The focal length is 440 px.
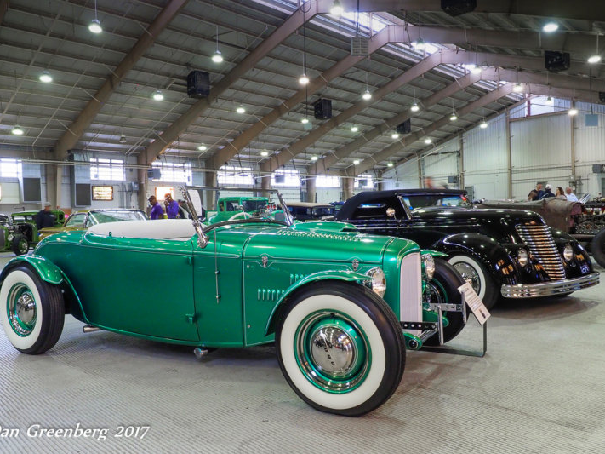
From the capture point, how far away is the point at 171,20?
12851mm

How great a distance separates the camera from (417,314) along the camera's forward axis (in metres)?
2.75

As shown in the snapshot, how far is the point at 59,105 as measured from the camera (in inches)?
673

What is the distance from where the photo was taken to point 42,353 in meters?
3.52

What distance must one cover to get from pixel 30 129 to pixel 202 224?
1905 centimetres

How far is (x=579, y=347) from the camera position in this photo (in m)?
3.52

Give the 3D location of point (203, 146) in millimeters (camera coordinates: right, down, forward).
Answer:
(-5270, -4266, 23503)

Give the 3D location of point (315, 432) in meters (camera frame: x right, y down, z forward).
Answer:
(0.06, 1.01, 2.17)

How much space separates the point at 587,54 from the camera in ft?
41.9

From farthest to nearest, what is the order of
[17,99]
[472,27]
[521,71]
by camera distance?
1. [521,71]
2. [17,99]
3. [472,27]

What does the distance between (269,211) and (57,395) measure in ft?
6.33

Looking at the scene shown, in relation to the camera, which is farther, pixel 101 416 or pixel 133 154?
pixel 133 154

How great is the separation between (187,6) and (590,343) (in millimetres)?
13352

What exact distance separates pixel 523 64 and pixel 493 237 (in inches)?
524

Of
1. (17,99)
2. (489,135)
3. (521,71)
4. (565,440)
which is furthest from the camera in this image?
(489,135)

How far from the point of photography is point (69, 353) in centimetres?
354

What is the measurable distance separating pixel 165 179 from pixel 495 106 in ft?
66.8

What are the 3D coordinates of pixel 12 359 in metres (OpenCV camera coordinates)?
(-2.27, 1.03, 3.42)

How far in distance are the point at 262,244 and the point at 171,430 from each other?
1.15 metres

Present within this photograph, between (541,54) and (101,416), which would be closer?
(101,416)

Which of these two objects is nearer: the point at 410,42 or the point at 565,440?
the point at 565,440

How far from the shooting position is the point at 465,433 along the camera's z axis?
2.15 metres

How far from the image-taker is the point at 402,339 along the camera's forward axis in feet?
7.17
